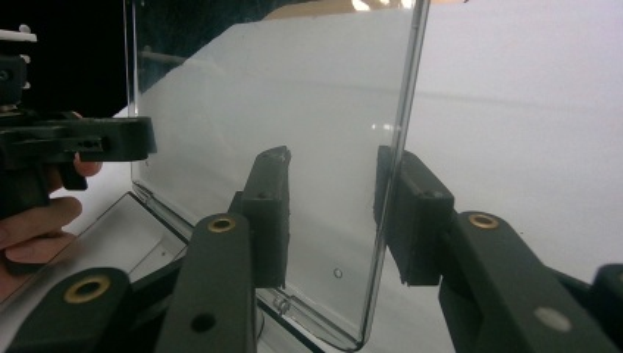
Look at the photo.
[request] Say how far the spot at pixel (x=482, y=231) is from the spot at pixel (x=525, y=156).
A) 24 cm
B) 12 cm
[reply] B
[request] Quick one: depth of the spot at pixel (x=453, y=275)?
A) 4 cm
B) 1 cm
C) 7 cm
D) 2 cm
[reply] C
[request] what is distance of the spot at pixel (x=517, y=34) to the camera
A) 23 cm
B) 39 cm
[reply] A
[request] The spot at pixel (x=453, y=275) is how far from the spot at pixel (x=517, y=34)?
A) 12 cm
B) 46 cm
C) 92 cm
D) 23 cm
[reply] D
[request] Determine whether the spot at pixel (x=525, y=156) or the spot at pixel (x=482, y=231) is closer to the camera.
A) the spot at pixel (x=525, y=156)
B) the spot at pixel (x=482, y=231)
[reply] B
